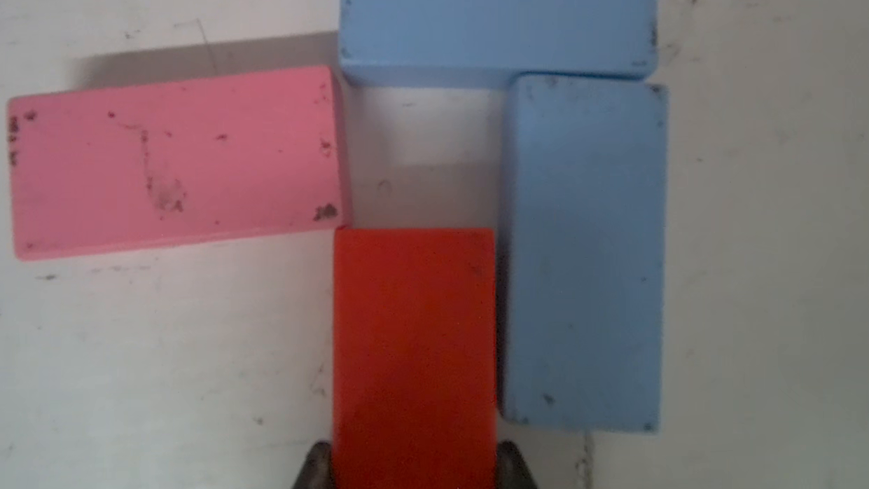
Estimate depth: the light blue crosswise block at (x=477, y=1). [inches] 3.5in
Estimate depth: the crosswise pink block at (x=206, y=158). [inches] 3.4in
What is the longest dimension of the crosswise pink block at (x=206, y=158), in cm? 6.0cm
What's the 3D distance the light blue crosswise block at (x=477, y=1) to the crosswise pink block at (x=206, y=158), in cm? 5.8cm
